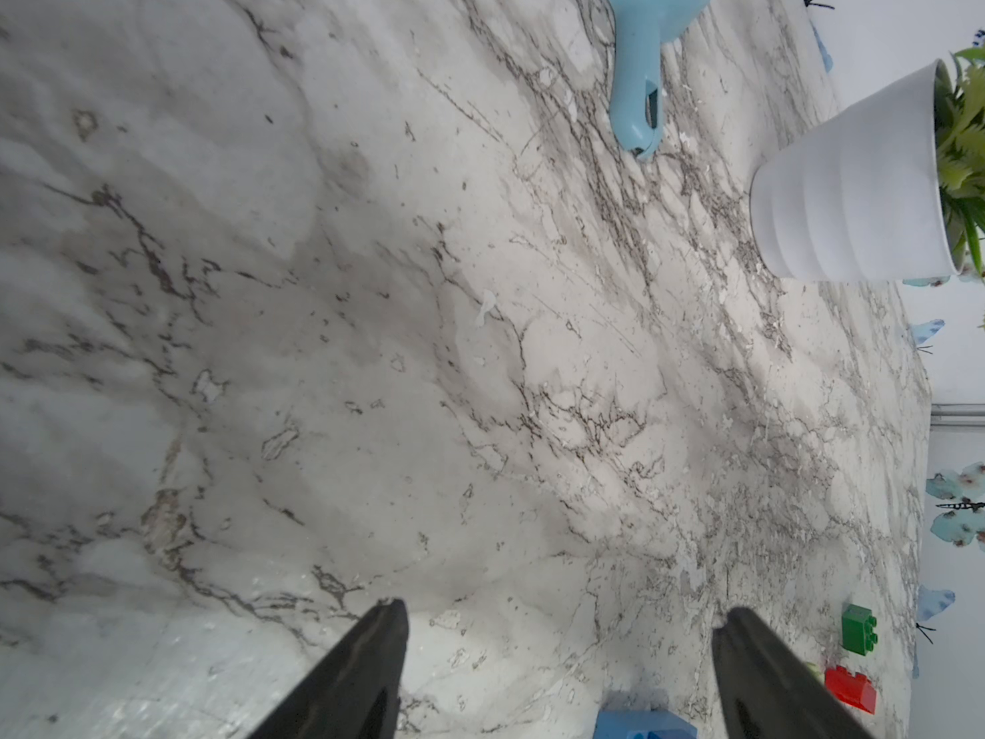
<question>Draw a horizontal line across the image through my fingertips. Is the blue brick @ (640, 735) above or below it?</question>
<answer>Below.</answer>
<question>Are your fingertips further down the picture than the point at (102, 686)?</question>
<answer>No.</answer>
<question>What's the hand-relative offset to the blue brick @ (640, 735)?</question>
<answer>3.9 cm to the right; 14.9 cm down; 5.2 cm forward.</answer>
